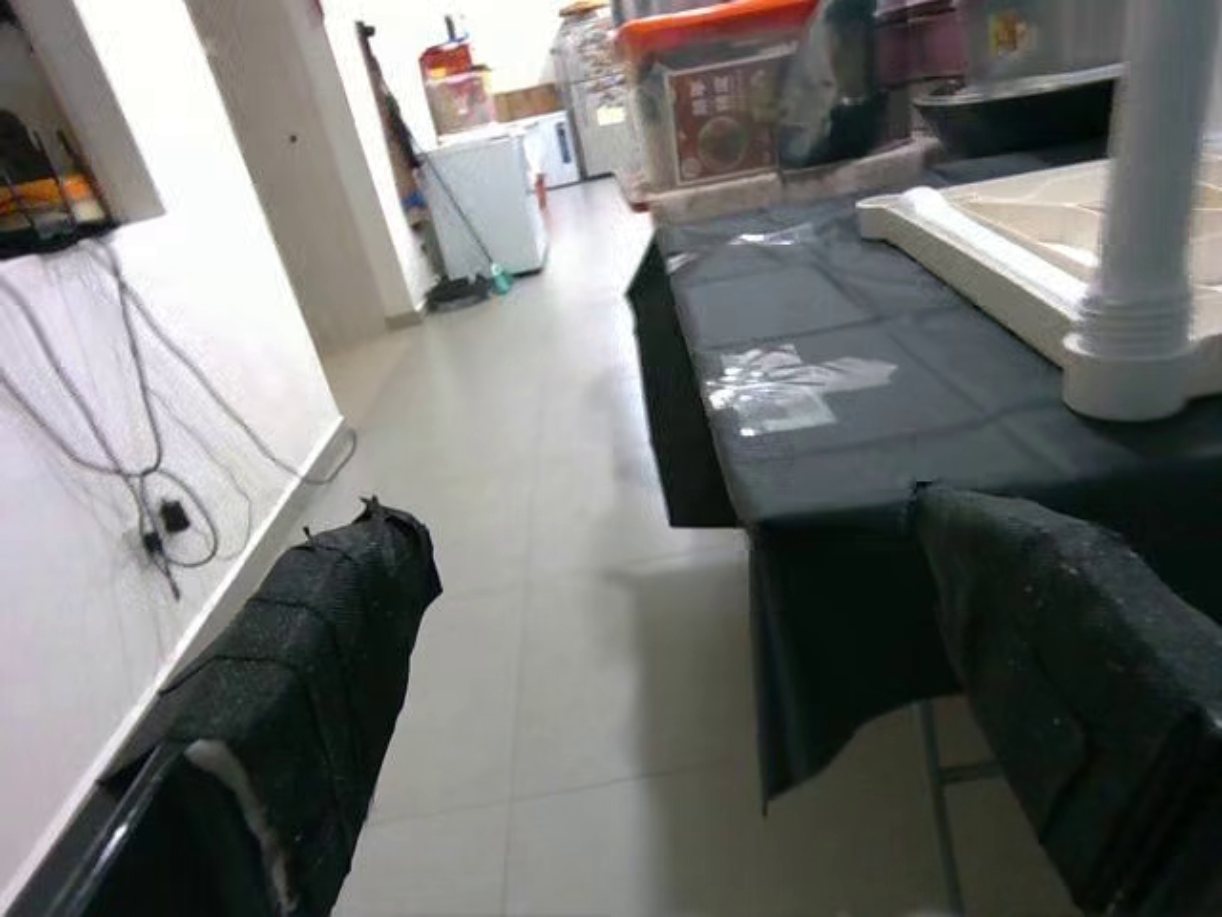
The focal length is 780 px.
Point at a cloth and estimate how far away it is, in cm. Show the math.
Position in the image: (1089, 667)
Edges: (1010, 499), (1186, 843)
Size in pixels = √((1186 − 1010)² + (843 − 499)²) = 386 px
Physical size ≈ 3.6 cm
Depth = focal length × physical size / size in pixels = 780 × 3.6 / 386 = 7.3 cm
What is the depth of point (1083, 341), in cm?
41.5
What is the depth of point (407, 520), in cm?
10.1
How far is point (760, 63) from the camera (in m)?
1.32
